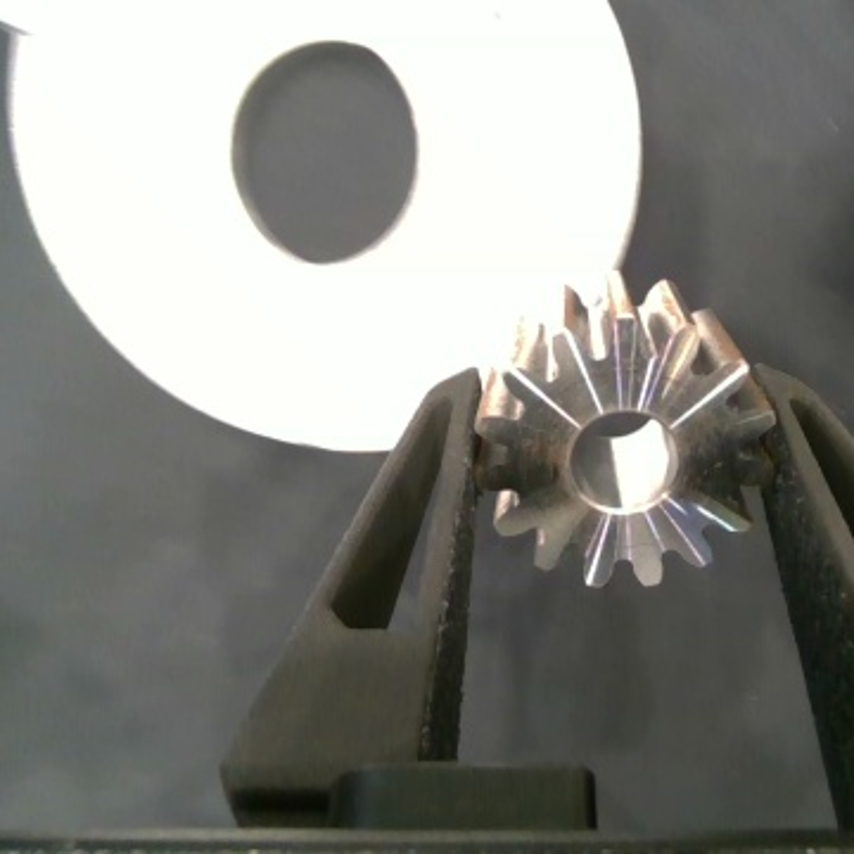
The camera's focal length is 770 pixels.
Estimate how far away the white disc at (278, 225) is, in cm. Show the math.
True size ≈ 13.8 cm
Edges: (36, 225), (629, 225)
Size in the image = 629 - 36 = 593 px
Depth = focal length * true size / size in the image = 770 * 13.8 / 593 = 17.9 cm
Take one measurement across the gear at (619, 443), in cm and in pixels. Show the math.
True size ≈ 4.6 cm
Edges: (586, 579), (660, 284)
Size in the image = sqrt((660 - 586)^2 + (579 - 284)^2) = 304 px
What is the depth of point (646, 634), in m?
0.203
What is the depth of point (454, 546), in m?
0.087
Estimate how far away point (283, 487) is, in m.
0.201
